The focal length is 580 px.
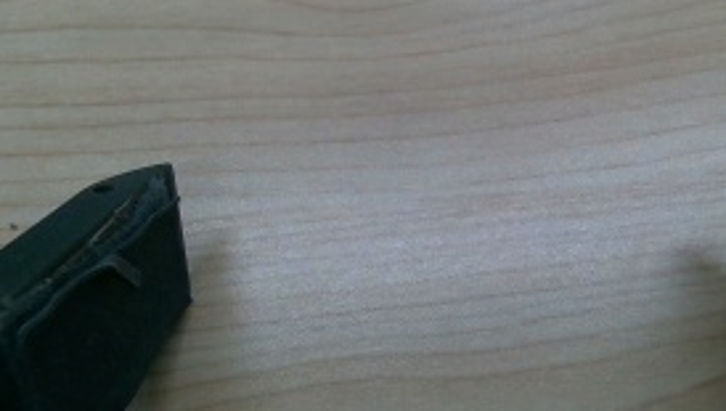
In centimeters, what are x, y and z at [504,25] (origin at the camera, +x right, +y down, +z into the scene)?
(3.8, -4.8, 14.9)

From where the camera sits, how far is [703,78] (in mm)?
138

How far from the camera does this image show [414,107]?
5.61 inches

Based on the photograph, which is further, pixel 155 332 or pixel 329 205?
pixel 329 205

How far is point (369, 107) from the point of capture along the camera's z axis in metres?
0.144

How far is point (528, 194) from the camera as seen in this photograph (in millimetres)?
131

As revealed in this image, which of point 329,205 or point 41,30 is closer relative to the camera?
point 329,205

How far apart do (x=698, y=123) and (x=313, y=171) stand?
9.5 cm

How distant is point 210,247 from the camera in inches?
5.28

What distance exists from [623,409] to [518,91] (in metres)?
0.076

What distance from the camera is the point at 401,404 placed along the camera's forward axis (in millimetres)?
118

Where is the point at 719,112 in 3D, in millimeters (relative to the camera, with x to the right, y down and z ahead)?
(88, -23, 134)

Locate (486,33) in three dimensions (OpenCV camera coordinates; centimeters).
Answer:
(3.3, -4.6, 14.9)

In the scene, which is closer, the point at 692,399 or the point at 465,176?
the point at 692,399

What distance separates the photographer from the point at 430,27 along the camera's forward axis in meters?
0.151

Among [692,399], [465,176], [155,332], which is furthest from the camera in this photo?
[465,176]

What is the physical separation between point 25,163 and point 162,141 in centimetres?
3.4

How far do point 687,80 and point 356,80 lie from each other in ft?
0.277

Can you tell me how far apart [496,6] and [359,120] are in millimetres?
51

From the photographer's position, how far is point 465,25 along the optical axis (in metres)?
0.150

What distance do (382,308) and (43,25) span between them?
0.123m

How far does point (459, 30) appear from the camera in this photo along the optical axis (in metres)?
0.150

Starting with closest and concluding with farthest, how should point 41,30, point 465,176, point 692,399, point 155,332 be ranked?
1. point 155,332
2. point 692,399
3. point 465,176
4. point 41,30
